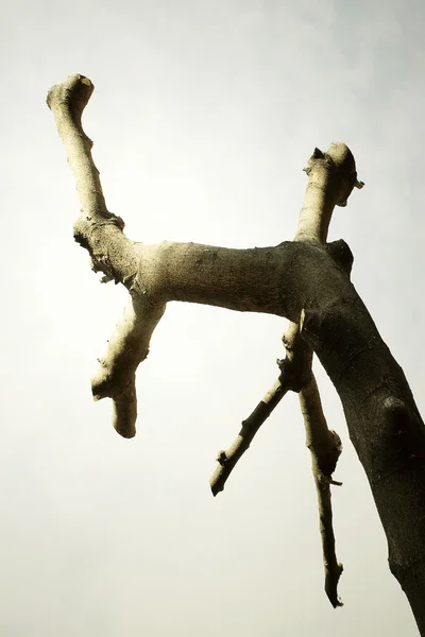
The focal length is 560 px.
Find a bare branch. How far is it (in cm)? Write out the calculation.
Position in the image: (323, 480)
Endpoints: (312, 374), (336, 605)
Size in the image = sqrt((336 - 312)**2 + (605 - 374)**2) = 232 px
Real size ~ 48.0 cm
Depth = focal length * real size / size in the image = 560 * 48.0 / 232 = 115.9 cm
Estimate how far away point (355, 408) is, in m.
0.592
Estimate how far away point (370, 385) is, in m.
0.588
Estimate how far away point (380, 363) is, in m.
0.596
